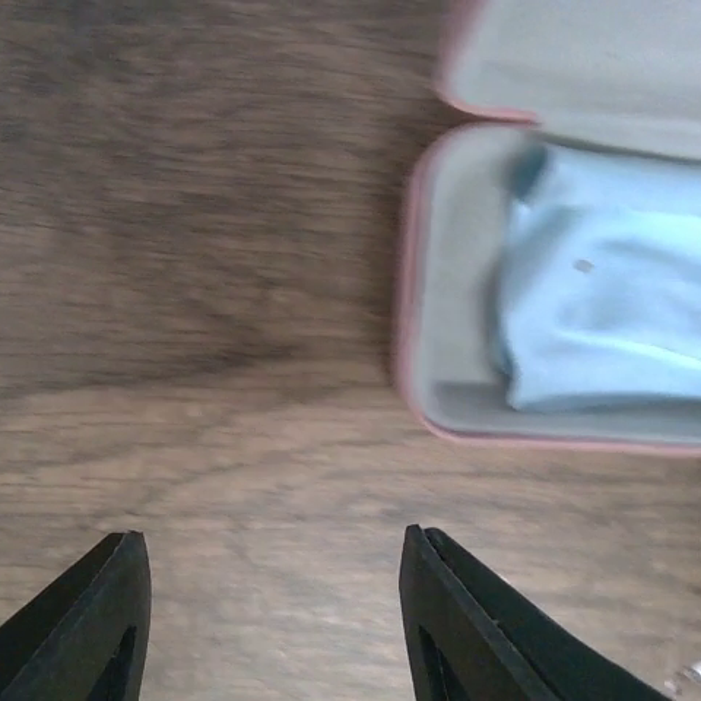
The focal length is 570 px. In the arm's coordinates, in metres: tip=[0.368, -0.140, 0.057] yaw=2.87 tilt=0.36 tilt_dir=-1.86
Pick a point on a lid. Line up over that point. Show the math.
Lid: at (633, 73)
Going straight down, the gripper lands at: (275, 480)
Gap right in the picture ≈ 0.070 m
Gap up in the picture ≈ 0.087 m
Picture right, in the arm's axes = (cos(yaw), sin(yaw)) = (cos(2.87), sin(2.87)) = (-0.963, 0.268)
Picture up, in the arm's axes = (-sin(yaw), cos(yaw)) = (-0.268, -0.963)
Move = gap right · picture right + gap up · picture up = 0.070 · (-0.963, 0.268) + 0.087 · (-0.268, -0.963) = (-0.091, -0.065) m
Target = tip + move = (0.368, -0.140) + (-0.091, -0.065) = (0.277, -0.205) m
Length of the move = √((-0.091)² + (-0.065)²) = 0.112 m
Already lined up (within 0.02 m)? 0.112 ≥ 0.02, so no
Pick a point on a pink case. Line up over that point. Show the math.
Pink case: at (519, 431)
Going straight down, the gripper lands at: (275, 480)
Gap right in the picture ≈ 0.055 m
Gap up in the picture ≈ 0.015 m
Picture right, in the arm's axes = (cos(yaw), sin(yaw)) = (cos(2.87), sin(2.87)) = (-0.963, 0.268)
Picture up, in the arm's axes = (-sin(yaw), cos(yaw)) = (-0.268, -0.963)
Move = gap right · picture right + gap up · picture up = 0.055 · (-0.963, 0.268) + 0.015 · (-0.268, -0.963) = (-0.057, 0.000) m
Target = tip + move = (0.368, -0.140) + (-0.057, 0.000) = (0.311, -0.140) m
Length of the move = √((-0.057)² + 0.000²) = 0.057 m
Already lined up (within 0.02 m)? 0.057 ≥ 0.02, so no
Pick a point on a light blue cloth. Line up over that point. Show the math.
Light blue cloth: at (615, 276)
Going straight down, the gripper lands at: (275, 480)
Gap right in the picture ≈ 0.079 m
Gap up in the picture ≈ 0.049 m
Picture right, in the arm's axes = (cos(yaw), sin(yaw)) = (cos(2.87), sin(2.87)) = (-0.963, 0.268)
Picture up, in the arm's axes = (-sin(yaw), cos(yaw)) = (-0.268, -0.963)
Move = gap right · picture right + gap up · picture up = 0.079 · (-0.963, 0.268) + 0.049 · (-0.268, -0.963) = (-0.089, -0.026) m
Target = tip + move = (0.368, -0.140) + (-0.089, -0.026) = (0.279, -0.166) m
Length of the move = √((-0.089)² + (-0.026)²) = 0.093 m
Already lined up (within 0.02 m)? 0.093 ≥ 0.02, so no
